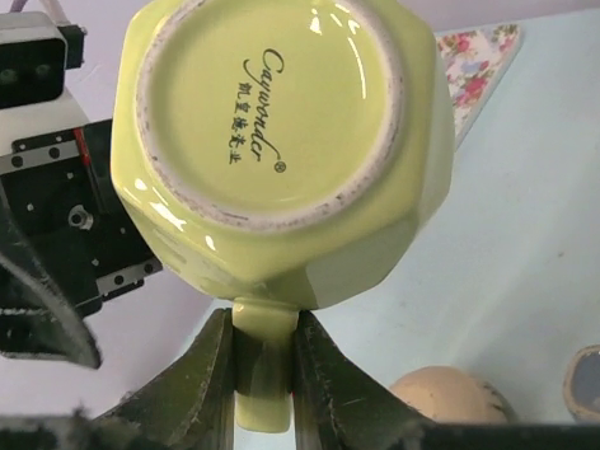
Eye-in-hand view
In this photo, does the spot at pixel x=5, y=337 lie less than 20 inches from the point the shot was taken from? yes
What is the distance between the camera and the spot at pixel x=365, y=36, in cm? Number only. 9.5
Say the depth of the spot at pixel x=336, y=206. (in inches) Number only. 3.6
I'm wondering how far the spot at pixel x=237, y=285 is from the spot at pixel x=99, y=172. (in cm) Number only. 22.3
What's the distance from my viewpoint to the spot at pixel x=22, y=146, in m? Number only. 0.279
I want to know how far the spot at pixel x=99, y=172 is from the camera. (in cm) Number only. 29.7
